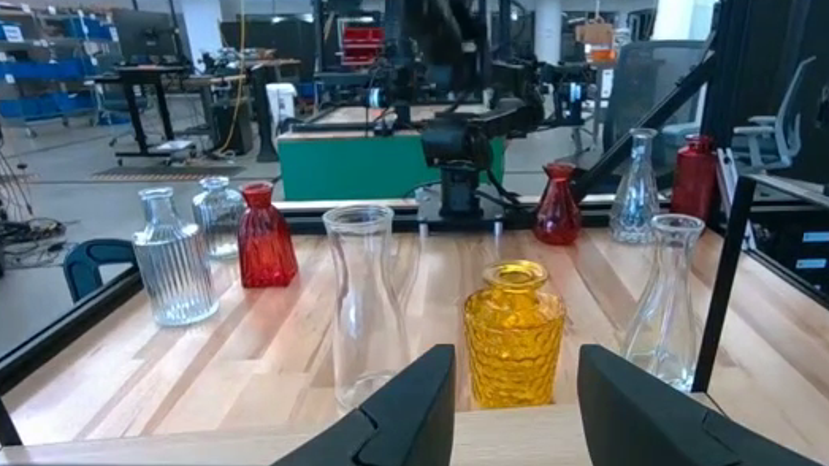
Query: Which way should the camera pan to bring the red vase at (268, 259) to the middle of the frame: left or right?
Result: left
Query: If you had to point to where the red vase at (268, 259) isn't, would you point right or left of centre?
Result: right
